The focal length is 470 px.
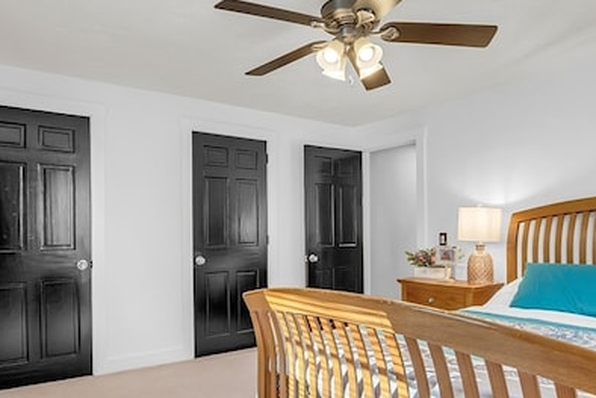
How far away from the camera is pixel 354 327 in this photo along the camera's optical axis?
153 cm

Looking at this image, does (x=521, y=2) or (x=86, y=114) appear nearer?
(x=521, y=2)

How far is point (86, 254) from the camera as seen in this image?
377cm

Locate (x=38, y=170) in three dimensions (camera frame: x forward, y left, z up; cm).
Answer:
(361, 196, 21)

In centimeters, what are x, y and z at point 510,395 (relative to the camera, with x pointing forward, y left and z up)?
(120, -56, -52)

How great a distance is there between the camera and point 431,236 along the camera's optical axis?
4.52 m

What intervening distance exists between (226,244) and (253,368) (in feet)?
3.96

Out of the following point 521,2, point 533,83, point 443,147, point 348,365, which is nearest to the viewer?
point 348,365

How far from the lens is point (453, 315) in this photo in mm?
1146

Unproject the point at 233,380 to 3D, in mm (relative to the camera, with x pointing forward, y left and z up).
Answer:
(3538, 495, -1402)

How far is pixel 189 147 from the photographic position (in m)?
4.35

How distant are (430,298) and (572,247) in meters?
1.12

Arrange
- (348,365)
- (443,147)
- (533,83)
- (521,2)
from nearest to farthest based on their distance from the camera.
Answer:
(348,365)
(521,2)
(533,83)
(443,147)

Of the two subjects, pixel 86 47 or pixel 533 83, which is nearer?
pixel 86 47

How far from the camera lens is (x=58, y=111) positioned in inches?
148

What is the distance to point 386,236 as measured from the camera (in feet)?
19.7

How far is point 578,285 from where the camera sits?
273cm

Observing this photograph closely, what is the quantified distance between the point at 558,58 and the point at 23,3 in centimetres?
335

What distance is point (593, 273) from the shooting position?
277 centimetres

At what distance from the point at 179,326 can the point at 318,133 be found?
8.18 feet

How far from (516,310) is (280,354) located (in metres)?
1.54

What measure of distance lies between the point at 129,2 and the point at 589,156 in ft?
10.3
